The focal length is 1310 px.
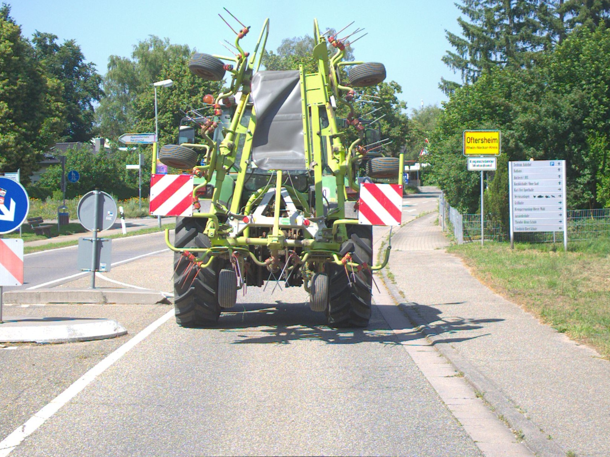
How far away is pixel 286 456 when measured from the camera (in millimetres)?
7901

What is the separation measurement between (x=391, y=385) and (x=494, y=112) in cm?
3079

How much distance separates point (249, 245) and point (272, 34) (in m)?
2.22

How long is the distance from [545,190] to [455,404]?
23.6 metres

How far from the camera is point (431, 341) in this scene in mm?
14476

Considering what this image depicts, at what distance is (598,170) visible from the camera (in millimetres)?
38883

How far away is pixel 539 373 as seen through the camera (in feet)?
37.2

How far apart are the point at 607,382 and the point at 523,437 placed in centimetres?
225

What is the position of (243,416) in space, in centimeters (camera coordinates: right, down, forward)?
(-44, 133, 930)

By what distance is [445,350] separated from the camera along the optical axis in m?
13.5

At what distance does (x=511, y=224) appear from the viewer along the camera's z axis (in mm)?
36105

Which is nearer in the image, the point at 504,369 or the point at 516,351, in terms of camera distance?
the point at 504,369

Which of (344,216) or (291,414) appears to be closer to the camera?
(291,414)

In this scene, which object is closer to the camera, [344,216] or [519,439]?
[519,439]

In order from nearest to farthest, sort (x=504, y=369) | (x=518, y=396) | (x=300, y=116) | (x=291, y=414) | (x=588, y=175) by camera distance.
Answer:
(x=291, y=414), (x=518, y=396), (x=504, y=369), (x=300, y=116), (x=588, y=175)

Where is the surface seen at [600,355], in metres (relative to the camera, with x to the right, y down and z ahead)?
(2.77, 1.19, 12.30)

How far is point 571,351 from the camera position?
12.7m

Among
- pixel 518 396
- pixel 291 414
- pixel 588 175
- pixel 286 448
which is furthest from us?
pixel 588 175

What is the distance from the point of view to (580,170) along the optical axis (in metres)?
39.2

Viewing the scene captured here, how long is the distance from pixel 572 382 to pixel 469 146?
29.8 meters

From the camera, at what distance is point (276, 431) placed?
342 inches

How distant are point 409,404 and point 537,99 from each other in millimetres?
31689

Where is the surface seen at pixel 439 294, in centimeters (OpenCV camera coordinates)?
(212, 104, 2074)
